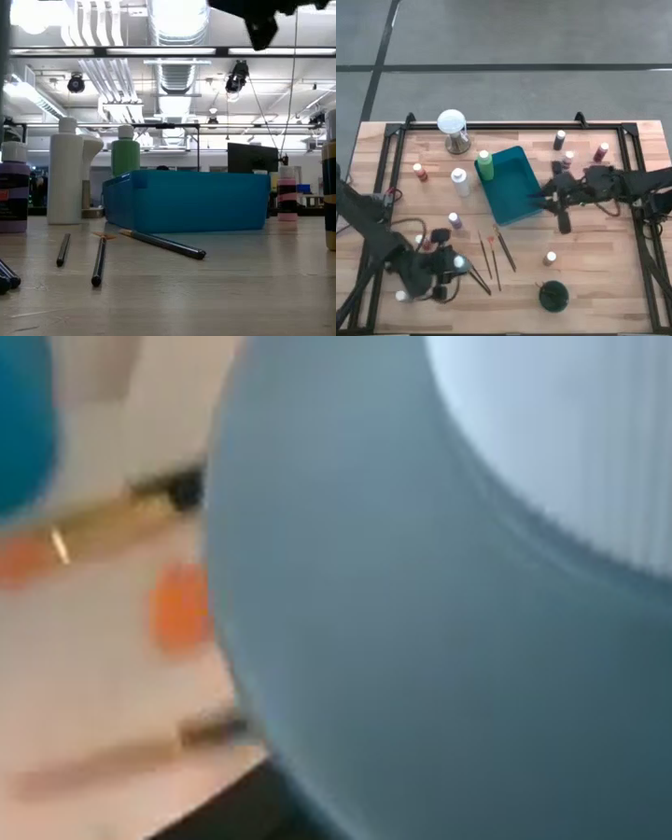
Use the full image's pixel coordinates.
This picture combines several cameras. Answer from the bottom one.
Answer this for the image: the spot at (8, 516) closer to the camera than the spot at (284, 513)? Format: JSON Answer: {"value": false}
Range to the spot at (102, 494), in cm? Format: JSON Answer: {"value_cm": 28.3}
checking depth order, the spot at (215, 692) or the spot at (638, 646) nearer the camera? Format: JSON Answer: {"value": "spot at (638, 646)"}
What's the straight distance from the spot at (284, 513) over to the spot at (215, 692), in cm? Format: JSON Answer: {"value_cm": 18.8}
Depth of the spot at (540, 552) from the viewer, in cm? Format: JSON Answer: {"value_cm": 5.9}
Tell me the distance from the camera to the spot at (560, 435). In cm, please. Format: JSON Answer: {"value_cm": 5.1}
